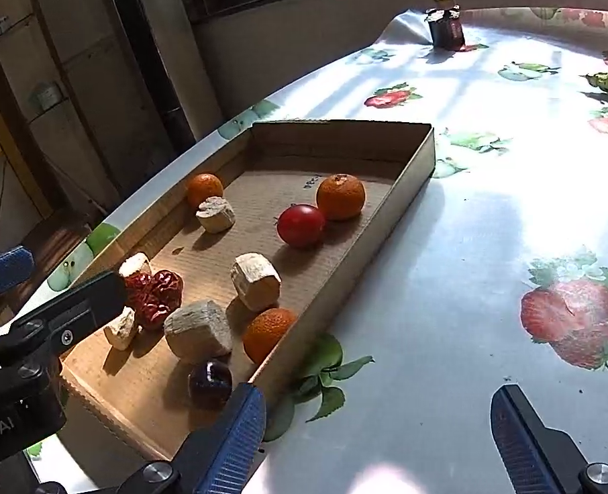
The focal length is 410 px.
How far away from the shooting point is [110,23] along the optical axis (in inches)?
63.39

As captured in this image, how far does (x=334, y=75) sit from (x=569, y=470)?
585mm

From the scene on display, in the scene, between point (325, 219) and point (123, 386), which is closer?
point (123, 386)

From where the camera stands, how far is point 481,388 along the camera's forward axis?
0.17 m

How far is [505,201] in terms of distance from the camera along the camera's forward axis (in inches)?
10.40

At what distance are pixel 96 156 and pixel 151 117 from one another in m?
0.34

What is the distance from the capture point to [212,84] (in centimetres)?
208.2

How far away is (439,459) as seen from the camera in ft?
0.50

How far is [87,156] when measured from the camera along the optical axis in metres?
1.81

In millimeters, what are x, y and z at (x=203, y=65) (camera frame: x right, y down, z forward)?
(-542, -921, 1923)

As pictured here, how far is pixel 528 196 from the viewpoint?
261 millimetres

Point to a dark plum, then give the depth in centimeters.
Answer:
(210, 383), 19.7 centimeters

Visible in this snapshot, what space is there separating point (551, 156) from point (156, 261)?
13.52 inches

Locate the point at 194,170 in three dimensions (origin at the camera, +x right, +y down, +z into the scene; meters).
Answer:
(-0.105, -0.073, 0.378)

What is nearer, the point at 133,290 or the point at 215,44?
the point at 133,290

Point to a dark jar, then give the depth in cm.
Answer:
(445,27), 58.2 cm

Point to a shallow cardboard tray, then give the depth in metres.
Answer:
(376, 234), 0.249 metres

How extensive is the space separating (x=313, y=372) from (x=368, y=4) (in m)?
1.47

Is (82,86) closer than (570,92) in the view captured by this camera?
No

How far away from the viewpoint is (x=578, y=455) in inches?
2.64
